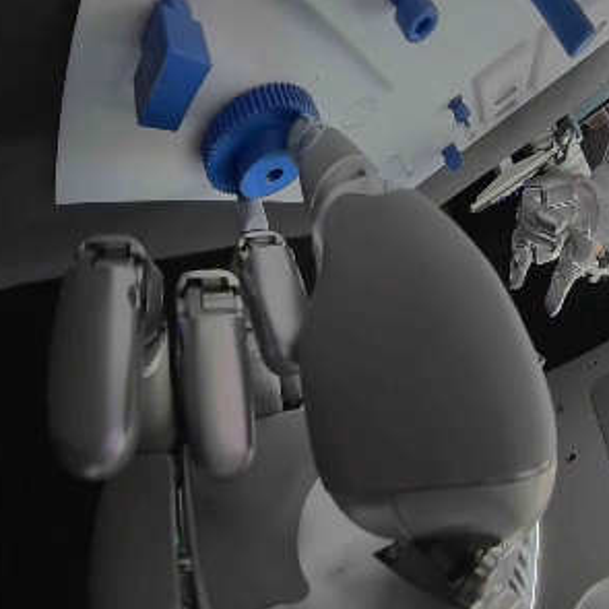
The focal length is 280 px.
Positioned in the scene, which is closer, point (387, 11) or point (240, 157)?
point (387, 11)

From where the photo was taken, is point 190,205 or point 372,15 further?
point 190,205

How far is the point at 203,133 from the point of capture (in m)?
0.117

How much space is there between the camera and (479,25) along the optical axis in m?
0.102

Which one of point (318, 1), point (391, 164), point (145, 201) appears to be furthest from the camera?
point (391, 164)

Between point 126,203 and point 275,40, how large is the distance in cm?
11.4

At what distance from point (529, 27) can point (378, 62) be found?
13.0cm

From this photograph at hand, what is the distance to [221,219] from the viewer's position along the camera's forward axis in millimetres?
203

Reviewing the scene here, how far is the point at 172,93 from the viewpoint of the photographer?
2.29 inches

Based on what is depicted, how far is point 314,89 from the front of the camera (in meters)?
0.117

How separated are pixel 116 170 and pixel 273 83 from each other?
0.084 m

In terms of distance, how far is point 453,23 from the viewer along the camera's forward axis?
0.096m

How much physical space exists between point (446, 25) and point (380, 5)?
4.8 centimetres

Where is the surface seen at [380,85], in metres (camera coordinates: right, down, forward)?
(0.043, -0.098, 0.132)

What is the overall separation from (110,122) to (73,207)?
2.46 inches

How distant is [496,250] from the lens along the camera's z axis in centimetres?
218.7

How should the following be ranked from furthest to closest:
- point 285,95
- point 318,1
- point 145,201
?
point 145,201
point 285,95
point 318,1

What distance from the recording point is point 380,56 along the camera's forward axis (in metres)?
0.109

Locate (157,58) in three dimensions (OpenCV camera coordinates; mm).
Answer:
(-38, -47, 52)

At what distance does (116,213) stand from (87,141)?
5.7cm

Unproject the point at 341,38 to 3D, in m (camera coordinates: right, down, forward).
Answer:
(0.015, -0.088, 0.093)

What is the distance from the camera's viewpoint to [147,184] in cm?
13.4
